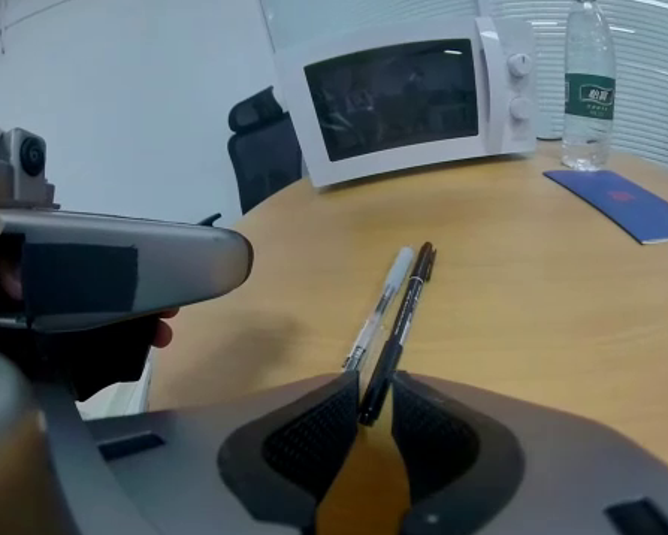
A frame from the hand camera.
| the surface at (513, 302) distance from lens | 119 mm |
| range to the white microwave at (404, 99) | 294 mm |
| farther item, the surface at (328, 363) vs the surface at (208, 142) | the surface at (208, 142) |
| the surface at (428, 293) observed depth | 154 mm |
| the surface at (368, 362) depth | 128 mm |
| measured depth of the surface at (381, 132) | 332 mm |
